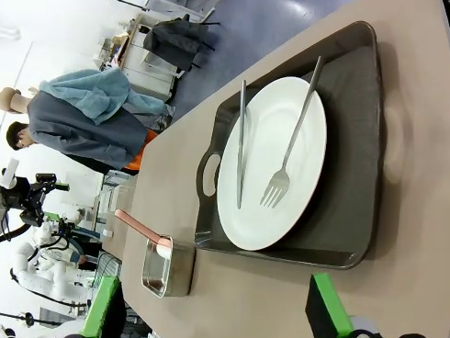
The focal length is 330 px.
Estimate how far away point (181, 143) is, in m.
0.904
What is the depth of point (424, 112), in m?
0.282
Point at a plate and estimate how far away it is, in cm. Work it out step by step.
Pixel: (273, 165)
Edge pixels: (245, 249), (298, 78)
Apparent span = sqrt((298 - 245)**2 + (249 - 78)**2) = 179 px
True span ~ 25.4 cm
Depth = focal length * true span / apparent span = 330 * 25.4 / 179 = 46.8 cm
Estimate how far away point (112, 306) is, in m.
0.118
